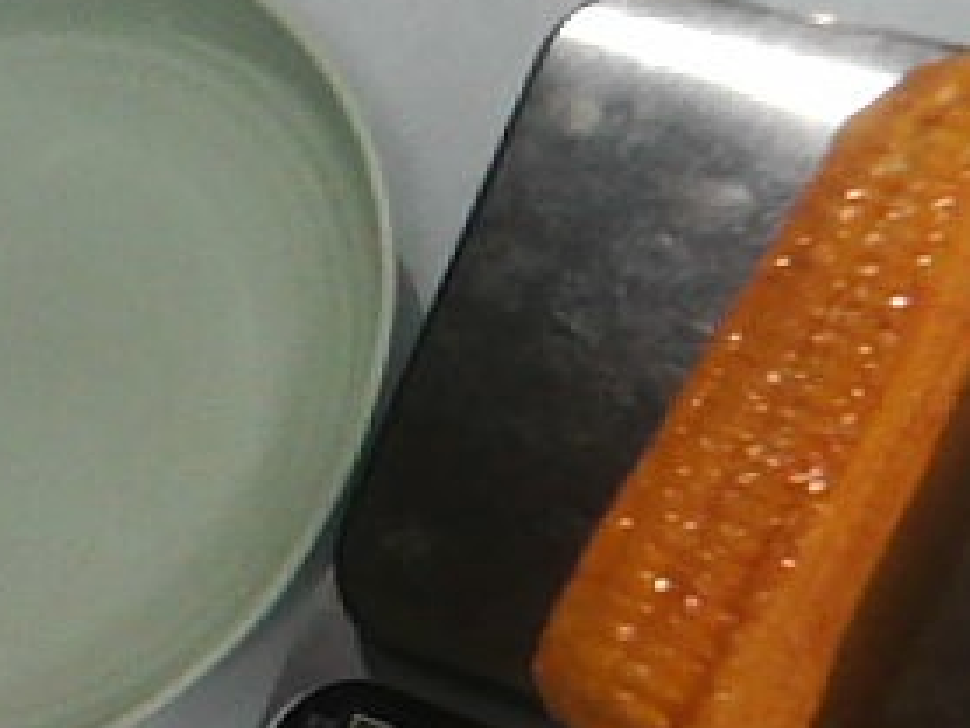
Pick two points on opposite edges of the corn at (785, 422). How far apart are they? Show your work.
Physical span ≈ 4.0 cm
Edge pixels: (690, 375), (919, 489)
Apparent span = √((919 - 690)² + (489 - 375)²) = 256 px
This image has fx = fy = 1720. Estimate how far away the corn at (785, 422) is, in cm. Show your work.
Depth = focal length × physical span / apparent span = 1720 × 4.0 / 256 = 26.9 cm
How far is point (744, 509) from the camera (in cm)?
25.8
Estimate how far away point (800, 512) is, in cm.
25.7
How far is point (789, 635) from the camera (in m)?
0.256
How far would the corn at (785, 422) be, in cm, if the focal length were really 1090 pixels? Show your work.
Depth = focal length × physical span / apparent span = 1090 × 4.0 / 256 = 17.0 cm
